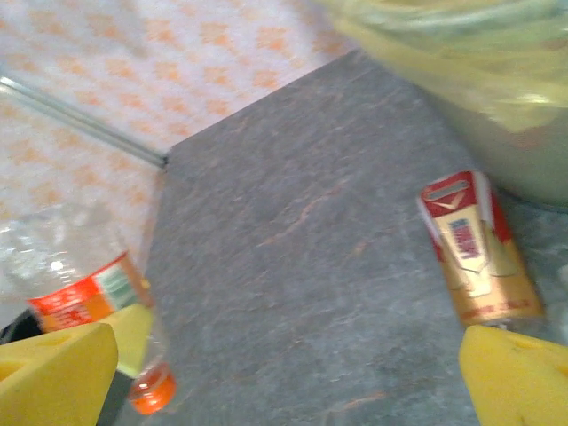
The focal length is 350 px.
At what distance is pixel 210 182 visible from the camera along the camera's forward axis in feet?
2.384

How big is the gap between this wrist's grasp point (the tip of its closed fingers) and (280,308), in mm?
417

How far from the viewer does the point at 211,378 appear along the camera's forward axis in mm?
538

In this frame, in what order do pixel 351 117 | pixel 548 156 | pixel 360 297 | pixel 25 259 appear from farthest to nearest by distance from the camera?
1. pixel 351 117
2. pixel 360 297
3. pixel 548 156
4. pixel 25 259

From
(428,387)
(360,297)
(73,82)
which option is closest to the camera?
(428,387)

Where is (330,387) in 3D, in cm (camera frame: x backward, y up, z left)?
(-40.8, -21.0, -5.1)

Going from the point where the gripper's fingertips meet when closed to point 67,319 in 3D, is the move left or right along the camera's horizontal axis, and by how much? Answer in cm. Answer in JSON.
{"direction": "left", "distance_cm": 12.8}

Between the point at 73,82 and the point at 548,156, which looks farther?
the point at 73,82

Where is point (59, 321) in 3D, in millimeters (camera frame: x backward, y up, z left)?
(-199, -65, 132)

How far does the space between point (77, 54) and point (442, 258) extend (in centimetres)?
70.5

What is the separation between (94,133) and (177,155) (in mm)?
195

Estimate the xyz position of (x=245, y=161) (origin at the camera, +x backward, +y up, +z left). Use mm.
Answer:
(-670, 93, 81)

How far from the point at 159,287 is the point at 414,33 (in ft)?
2.315

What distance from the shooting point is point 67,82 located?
0.713 m

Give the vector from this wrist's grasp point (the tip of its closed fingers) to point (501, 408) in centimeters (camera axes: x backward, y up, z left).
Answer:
(1.5, -1.0, -4.8)

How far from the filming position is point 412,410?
34.5 cm

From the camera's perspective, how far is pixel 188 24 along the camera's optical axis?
21.98 inches

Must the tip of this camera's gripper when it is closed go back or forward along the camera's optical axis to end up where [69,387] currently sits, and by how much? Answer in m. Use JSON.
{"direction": "back", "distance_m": 0.019}

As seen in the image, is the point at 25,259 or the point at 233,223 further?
the point at 233,223

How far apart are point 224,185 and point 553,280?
542 millimetres

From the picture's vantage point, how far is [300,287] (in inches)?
19.13

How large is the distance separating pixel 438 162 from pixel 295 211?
220 mm

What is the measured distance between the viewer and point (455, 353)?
1.106 ft

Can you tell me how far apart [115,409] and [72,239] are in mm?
101

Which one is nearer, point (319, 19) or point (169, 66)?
point (319, 19)

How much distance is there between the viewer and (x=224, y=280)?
596 millimetres

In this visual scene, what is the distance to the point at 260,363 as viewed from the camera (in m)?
0.487
